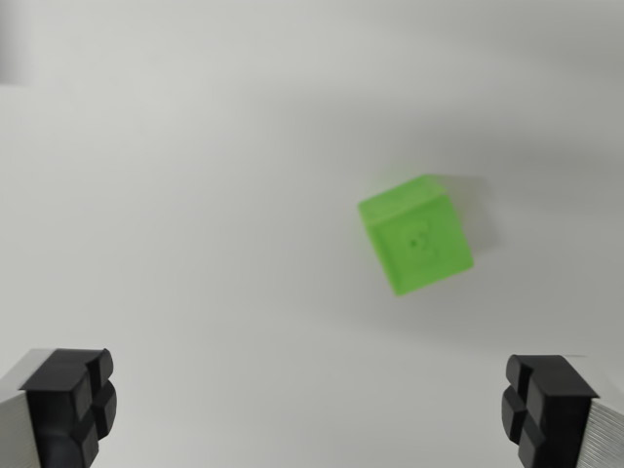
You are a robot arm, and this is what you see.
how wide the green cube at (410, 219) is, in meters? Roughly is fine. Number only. 0.05
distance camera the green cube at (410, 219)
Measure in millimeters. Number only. 304
